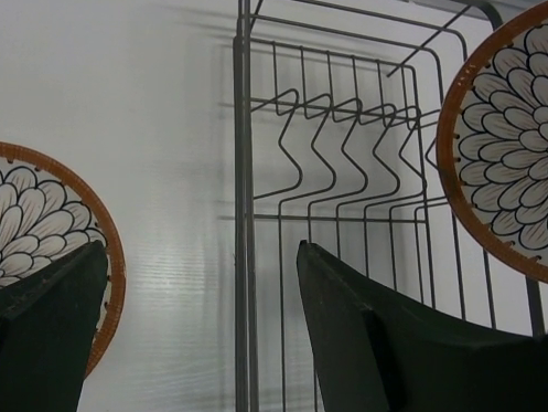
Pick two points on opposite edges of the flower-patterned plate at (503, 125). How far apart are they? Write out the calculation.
True size ≈ 18.0 cm
Edges: (502, 27), (502, 260)
Apparent size = 260 - 27 = 233 px
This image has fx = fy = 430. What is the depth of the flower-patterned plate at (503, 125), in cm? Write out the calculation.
Depth = focal length · true size / apparent size = 430 · 18.0 / 233 = 33.2 cm
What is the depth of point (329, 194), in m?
0.43
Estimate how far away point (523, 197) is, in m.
0.33
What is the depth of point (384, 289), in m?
0.10
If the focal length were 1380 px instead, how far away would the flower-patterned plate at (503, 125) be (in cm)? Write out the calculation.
Depth = focal length · true size / apparent size = 1380 · 18.0 / 233 = 106.6 cm
